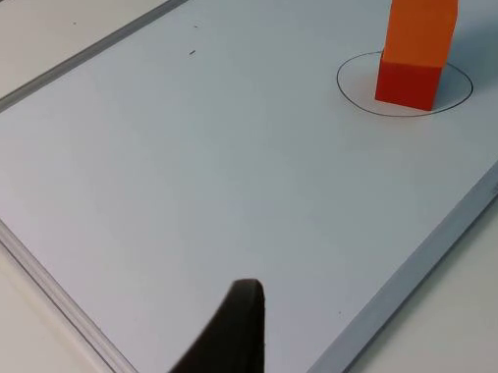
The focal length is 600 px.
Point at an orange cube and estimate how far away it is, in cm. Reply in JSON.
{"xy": [423, 9], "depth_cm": 47.2}
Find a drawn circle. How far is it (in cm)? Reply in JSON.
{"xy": [356, 78], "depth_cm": 55.9}
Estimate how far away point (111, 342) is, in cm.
40.5
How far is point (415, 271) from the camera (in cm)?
43.0
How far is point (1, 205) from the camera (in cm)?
48.5
